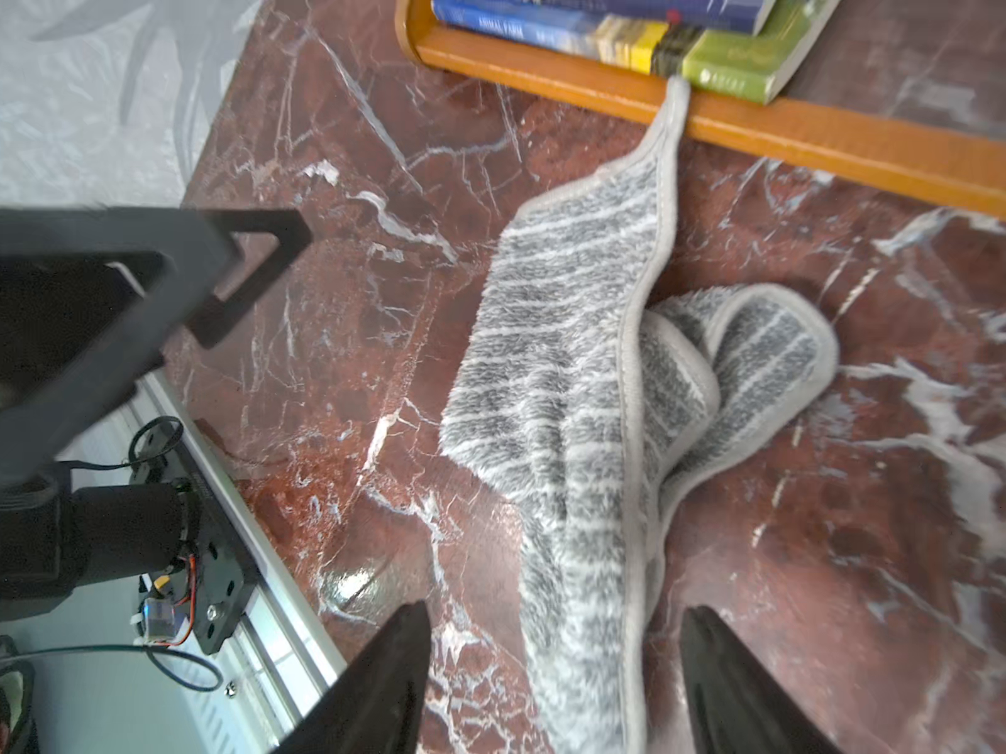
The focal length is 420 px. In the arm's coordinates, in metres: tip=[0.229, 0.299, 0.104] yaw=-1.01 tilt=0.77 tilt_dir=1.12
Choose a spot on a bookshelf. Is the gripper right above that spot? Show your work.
Bookshelf: pixel (966, 181)
Spot straight below the gripper: (635, 563)
Gap right in the image: about 0.105 m
Gap up in the image: about 0.114 m
Image right, in the arm's axes = (cos(yaw), sin(yaw)) = (cos(-1.01), sin(-1.01)) = (0.532, -0.847)
Image up, in the arm's axes = (-sin(yaw), cos(yaw)) = (0.847, 0.532)
Move = gap right * image right + gap up * image up = 0.105 * (0.532, -0.847) + 0.114 * (0.847, 0.532) = (0.152, -0.028) m
New position = tip + move = (0.229, 0.299) + (0.152, -0.028) = (0.381, 0.271) m
Length of the move = sqrt(0.152^2 + (-0.028)^2) = 0.155 m
Lined up (within 0.02 m)? 0.155 >= 0.02, so no
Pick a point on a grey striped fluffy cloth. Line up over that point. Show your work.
Grey striped fluffy cloth: pixel (610, 401)
Spot straight below the gripper: (635, 563)
Gap right in the image: about -0.007 m
Gap up in the image: about 0.053 m
Image right, in the arm's axes = (cos(yaw), sin(yaw)) = (cos(-1.01), sin(-1.01)) = (0.532, -0.847)
Image up, in the arm's axes = (-sin(yaw), cos(yaw)) = (0.847, 0.532)
Move = gap right * image right + gap up * image up = -0.007 * (0.532, -0.847) + 0.053 * (0.847, 0.532) = (0.041, 0.034) m
New position = tip + move = (0.229, 0.299) + (0.041, 0.034) = (0.270, 0.333) m
Length of the move = sqrt(0.041^2 + 0.034^2) = 0.053 m
Lined up before the move (within 0.02 m)? 0.053 >= 0.02, so no
